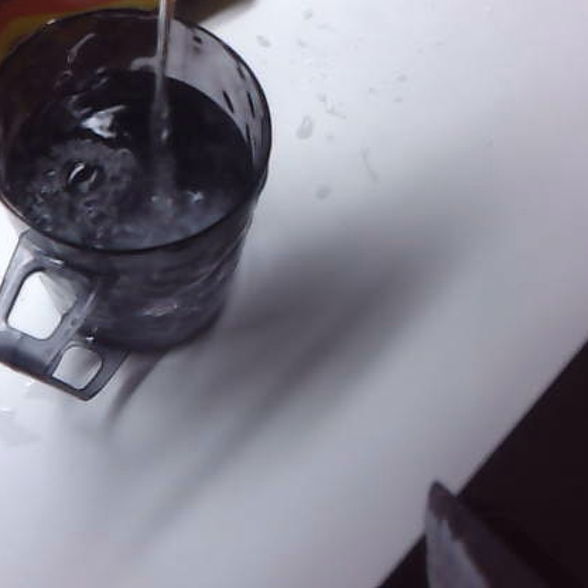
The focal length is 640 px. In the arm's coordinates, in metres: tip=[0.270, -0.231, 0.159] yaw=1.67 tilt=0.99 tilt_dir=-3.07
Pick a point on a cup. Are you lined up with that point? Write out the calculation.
Cup: at (147, 298)
Spot straight below the gripper: (184, 552)
Error right in the picture ≈ -0.013 m
Error up in the picture ≈ 0.062 m
Picture right, in the arm's axes = (cos(yaw), sin(yaw)) = (cos(1.67), sin(1.67)) = (-0.099, 0.995)
Picture up, in the arm's axes = (-sin(yaw), cos(yaw)) = (-0.995, -0.099)
Move = error right · picture right + error up · picture up = -0.013 · (-0.099, 0.995) + 0.062 · (-0.995, -0.099) = (-0.060, -0.019) m
Target = tip + move = (0.270, -0.231) + (-0.060, -0.019) = (0.210, -0.250) m
Length of the move = √((-0.060)² + (-0.019)²) = 0.063 m
Lined up (within 0.02 m)? 0.063 ≥ 0.02, so no
